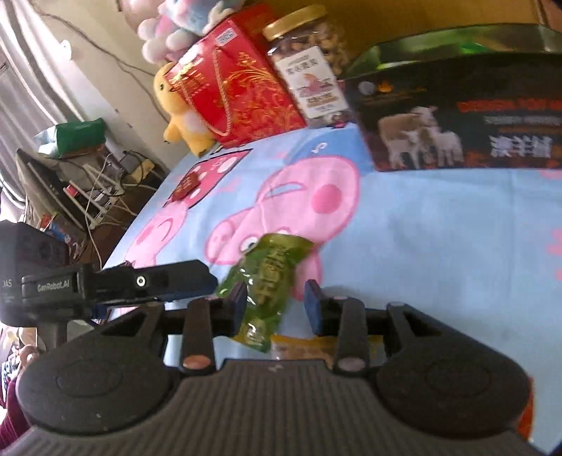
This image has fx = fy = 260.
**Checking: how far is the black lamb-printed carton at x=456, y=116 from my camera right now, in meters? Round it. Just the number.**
0.12

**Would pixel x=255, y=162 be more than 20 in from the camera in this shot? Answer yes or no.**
No.

